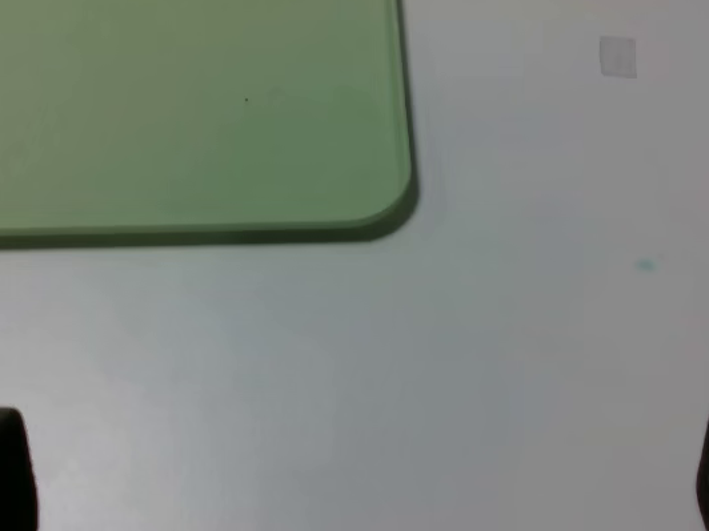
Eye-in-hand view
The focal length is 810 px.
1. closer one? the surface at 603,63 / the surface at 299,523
surface at 299,523
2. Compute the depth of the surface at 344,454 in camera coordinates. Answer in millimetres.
352
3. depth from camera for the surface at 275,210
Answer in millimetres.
404
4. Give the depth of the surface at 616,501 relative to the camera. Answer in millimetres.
348
